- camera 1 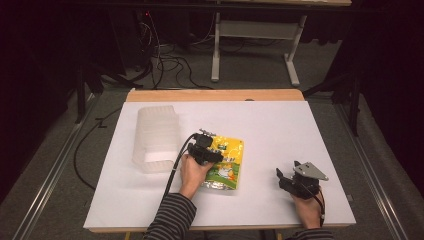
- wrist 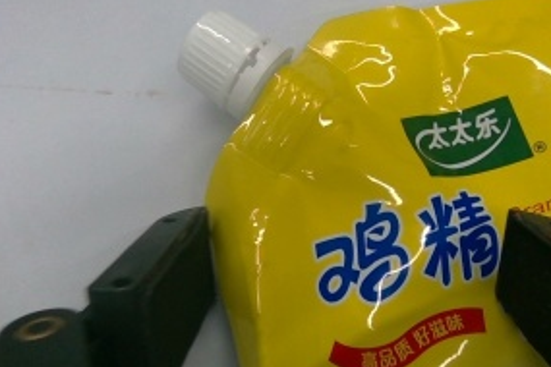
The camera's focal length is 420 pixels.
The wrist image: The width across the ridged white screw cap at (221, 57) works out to one inch.
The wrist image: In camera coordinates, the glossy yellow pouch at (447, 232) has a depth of four inches.
